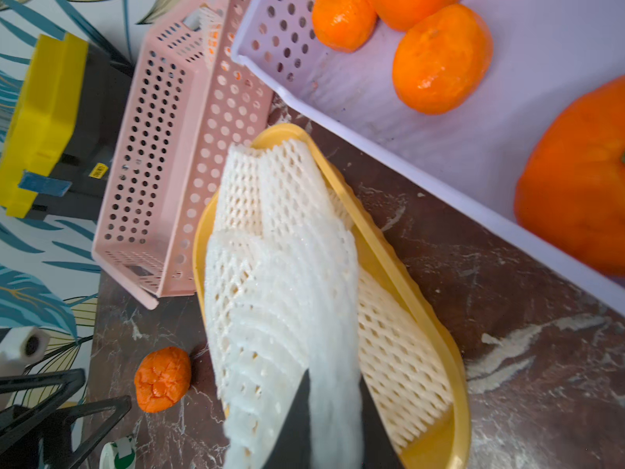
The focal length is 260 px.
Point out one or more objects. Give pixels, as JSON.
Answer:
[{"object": "white foam net", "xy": [337, 366]}]

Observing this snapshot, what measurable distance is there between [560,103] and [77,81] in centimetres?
58.6

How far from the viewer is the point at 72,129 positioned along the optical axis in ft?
1.306

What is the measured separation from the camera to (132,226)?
450mm

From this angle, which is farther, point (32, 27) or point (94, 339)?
point (94, 339)

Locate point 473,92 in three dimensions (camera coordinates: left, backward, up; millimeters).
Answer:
(-116, -181, 96)

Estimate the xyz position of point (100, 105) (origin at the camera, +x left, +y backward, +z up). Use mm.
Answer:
(329, -431, 188)

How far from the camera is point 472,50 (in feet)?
0.497

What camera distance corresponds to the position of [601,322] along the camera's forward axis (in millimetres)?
128

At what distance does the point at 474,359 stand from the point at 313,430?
0.141m

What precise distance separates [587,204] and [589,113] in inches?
1.32

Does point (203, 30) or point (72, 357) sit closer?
point (203, 30)

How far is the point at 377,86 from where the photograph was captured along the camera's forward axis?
0.234 meters

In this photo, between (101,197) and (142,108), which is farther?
(101,197)

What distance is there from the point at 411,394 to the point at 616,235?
0.120 metres

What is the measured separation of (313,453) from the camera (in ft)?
0.217

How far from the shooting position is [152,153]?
456 mm

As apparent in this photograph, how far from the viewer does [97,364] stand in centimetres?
57.2
